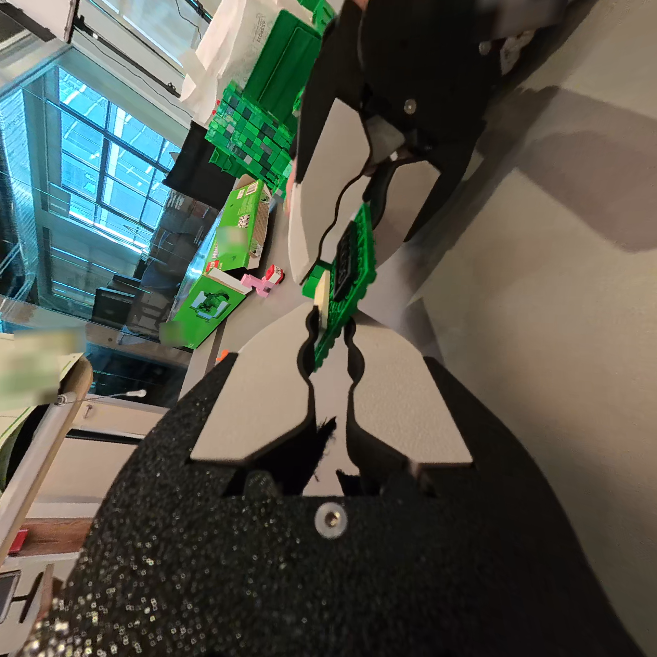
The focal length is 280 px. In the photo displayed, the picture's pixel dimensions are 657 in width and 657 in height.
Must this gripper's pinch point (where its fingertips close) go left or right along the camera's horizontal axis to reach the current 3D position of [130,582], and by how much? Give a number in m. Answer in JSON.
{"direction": "left", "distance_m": 0.031}

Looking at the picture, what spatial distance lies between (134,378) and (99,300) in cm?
209.0

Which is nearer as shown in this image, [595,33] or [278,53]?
[595,33]

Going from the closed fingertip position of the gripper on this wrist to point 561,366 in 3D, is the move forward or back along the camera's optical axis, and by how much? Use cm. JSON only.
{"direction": "back", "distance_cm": 3.7}

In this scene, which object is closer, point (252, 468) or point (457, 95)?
point (252, 468)

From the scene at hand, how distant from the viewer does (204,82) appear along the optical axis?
1.451 feet

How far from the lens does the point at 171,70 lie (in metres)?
3.35

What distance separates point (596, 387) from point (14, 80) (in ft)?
14.47

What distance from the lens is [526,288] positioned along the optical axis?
5.01 inches

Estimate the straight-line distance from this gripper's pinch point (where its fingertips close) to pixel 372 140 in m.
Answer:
0.10

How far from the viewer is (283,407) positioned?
0.249 feet

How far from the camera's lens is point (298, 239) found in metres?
0.15

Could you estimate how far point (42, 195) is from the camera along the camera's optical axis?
452.0 cm

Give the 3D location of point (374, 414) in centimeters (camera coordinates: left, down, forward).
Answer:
(-1.2, 2.3, 7.4)

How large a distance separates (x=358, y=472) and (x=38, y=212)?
6.86 m

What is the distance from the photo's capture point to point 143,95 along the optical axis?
3283 mm

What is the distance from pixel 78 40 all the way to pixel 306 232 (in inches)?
189.21

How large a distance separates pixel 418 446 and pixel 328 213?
0.12 meters

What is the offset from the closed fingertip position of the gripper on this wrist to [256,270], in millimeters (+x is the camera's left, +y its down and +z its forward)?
(126, -92, 337)

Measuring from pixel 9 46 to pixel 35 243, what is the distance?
324.5 cm

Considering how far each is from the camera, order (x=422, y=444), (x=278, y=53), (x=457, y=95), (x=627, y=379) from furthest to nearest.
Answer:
(x=278, y=53) > (x=457, y=95) > (x=627, y=379) > (x=422, y=444)

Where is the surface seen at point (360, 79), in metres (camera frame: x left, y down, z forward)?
(-0.015, -0.115, 0.127)

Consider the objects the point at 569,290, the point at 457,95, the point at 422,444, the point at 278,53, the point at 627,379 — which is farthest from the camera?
the point at 278,53

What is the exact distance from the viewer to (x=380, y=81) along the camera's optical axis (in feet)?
0.41

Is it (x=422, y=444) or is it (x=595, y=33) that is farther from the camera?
(x=595, y=33)

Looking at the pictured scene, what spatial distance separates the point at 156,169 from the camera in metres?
4.43

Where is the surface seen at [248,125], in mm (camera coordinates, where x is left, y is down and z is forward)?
(96, -244, 331)
